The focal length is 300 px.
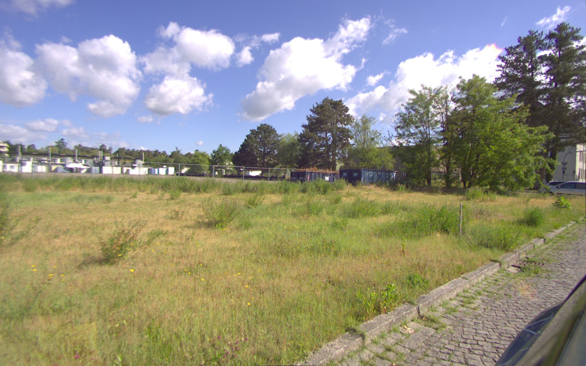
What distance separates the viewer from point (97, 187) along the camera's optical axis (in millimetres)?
17690

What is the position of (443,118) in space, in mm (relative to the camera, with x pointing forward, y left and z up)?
(27952, -14220, 5388)

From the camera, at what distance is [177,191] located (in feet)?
48.7

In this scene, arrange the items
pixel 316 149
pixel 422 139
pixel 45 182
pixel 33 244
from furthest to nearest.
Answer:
pixel 316 149
pixel 422 139
pixel 45 182
pixel 33 244

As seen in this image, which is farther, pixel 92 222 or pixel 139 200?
pixel 139 200

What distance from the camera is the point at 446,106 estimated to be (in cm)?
2601

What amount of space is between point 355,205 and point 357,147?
53.3 meters

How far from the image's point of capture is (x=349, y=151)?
61.3 metres

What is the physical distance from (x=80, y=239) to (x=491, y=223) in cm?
992

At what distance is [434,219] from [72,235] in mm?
8496

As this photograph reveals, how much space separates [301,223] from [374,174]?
71.3 ft

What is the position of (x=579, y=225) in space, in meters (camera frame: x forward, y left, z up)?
(10.57, -10.12, -1.55)

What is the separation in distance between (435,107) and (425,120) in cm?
300

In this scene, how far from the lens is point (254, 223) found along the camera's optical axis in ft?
26.6

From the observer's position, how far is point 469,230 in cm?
715

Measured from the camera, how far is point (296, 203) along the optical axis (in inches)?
509

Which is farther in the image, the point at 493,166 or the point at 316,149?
the point at 316,149

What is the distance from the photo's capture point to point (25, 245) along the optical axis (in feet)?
18.6

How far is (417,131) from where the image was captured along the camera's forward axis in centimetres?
3055

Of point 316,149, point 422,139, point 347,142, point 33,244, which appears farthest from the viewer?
point 347,142

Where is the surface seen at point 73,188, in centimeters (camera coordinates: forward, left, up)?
(1909, 1359, -53)

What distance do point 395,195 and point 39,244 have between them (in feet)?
64.3
